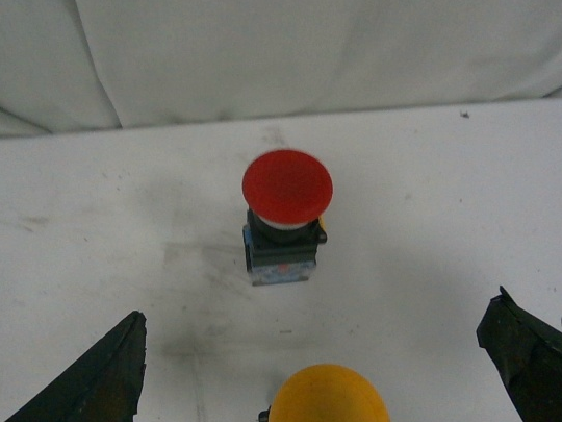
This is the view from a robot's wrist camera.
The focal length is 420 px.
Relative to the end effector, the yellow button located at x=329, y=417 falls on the right.
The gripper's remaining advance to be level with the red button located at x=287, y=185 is 8.1 cm.
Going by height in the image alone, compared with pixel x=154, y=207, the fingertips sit lower.
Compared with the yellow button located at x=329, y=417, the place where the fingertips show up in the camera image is higher.
